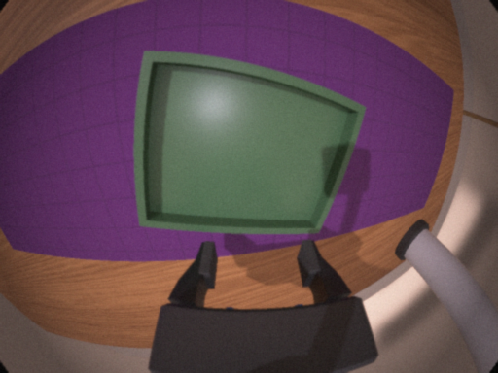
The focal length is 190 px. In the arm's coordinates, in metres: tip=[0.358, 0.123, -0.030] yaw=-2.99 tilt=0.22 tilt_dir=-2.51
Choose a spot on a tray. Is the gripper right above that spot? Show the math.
Tray: at (237, 147)
Spot straight below the gripper: (250, 227)
Offset right in the picture ≈ -0.009 m
Offset up in the picture ≈ 0.071 m
Picture right, in the arm's axes = (cos(yaw), sin(yaw)) = (cos(-2.99), sin(-2.99)) = (-0.989, -0.151)
Picture up, in the arm's axes = (-sin(yaw), cos(yaw)) = (0.151, -0.989)
Move = offset right × picture right + offset up × picture up = -0.009 × (-0.989, -0.151) + 0.071 × (0.151, -0.989) = (0.020, -0.069) m
Target = tip + move = (0.358, 0.123) + (0.020, -0.069) = (0.378, 0.054) m
Length of the move = √(0.020² + (-0.069)²) = 0.072 m
Lined up (within 0.02 m)? 0.072 ≥ 0.02, so no
